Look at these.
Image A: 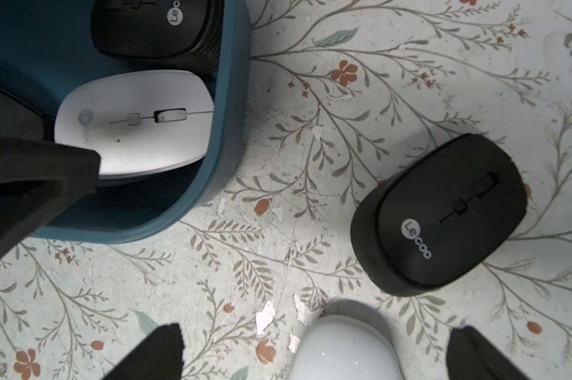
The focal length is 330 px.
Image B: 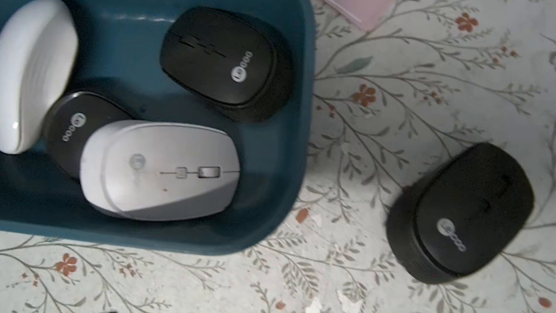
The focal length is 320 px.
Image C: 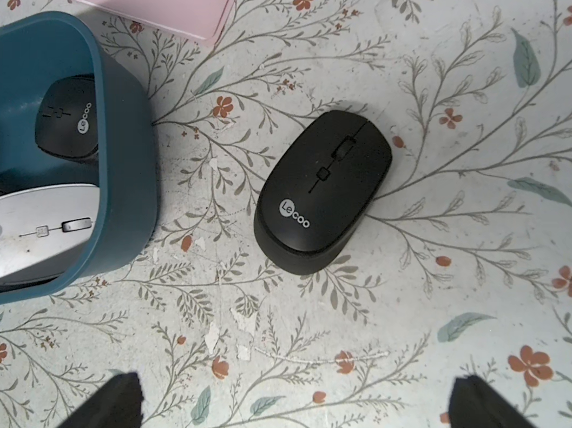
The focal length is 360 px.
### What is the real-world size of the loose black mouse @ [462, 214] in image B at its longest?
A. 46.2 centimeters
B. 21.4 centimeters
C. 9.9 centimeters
C

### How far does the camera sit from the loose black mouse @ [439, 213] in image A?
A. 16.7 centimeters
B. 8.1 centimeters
A

